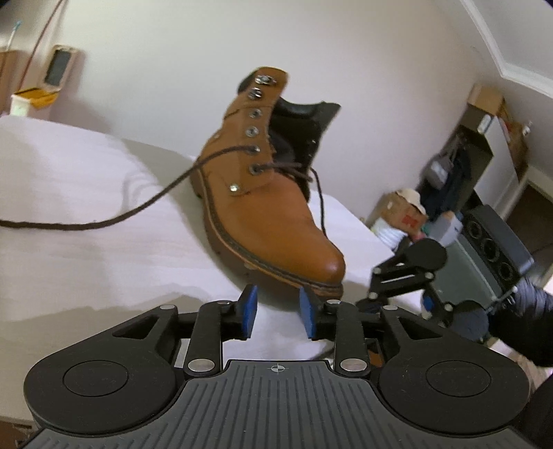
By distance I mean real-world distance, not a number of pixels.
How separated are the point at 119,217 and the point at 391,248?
89.36 inches

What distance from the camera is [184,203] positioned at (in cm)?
29.4

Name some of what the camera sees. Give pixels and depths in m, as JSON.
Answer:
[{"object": "white table", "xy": [104, 259], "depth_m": 0.155}]

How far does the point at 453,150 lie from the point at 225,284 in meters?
2.626

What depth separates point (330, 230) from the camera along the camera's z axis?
476 mm

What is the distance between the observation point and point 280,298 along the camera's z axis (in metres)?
0.235

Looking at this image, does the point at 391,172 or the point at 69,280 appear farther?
the point at 391,172

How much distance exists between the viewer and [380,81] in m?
1.567

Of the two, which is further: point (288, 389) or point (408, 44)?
point (408, 44)

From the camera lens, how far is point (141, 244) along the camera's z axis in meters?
0.195

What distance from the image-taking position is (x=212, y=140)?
30.2 cm

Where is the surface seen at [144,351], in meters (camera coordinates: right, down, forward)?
(-0.039, 0.036, 0.063)

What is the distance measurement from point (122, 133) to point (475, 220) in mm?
1726

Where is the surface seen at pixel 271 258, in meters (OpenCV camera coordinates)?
(-0.005, 0.026, 0.223)

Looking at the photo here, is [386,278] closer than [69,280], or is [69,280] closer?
[69,280]

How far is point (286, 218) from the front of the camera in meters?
0.245

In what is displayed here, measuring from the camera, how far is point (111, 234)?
7.12 inches

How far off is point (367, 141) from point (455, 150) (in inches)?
41.51
